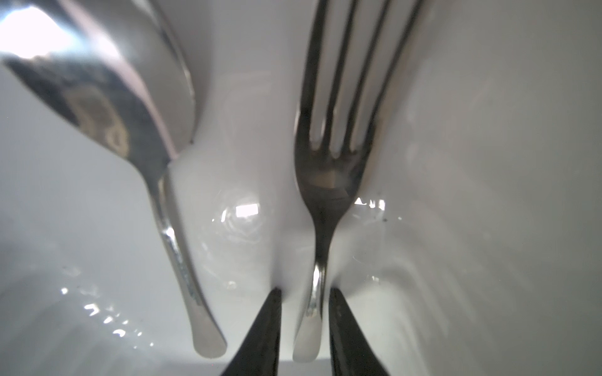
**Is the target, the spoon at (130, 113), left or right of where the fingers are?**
left

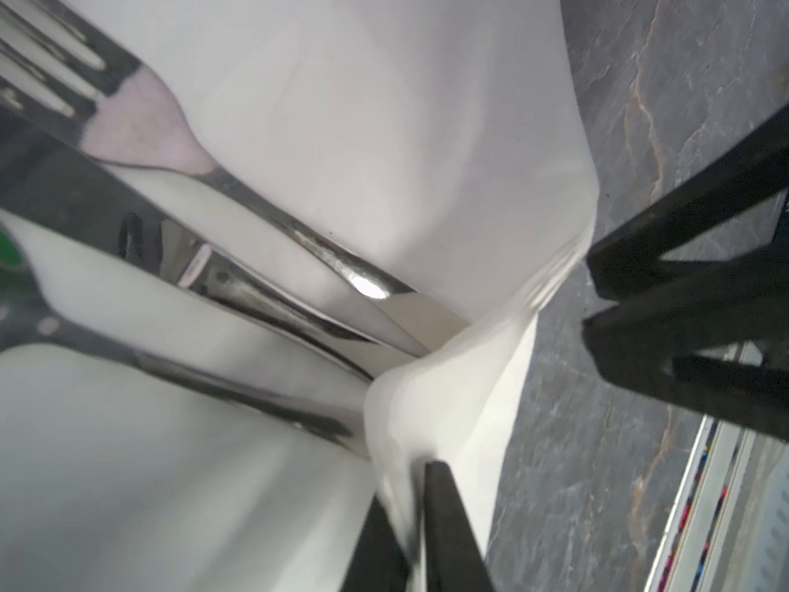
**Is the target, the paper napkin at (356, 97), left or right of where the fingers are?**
left

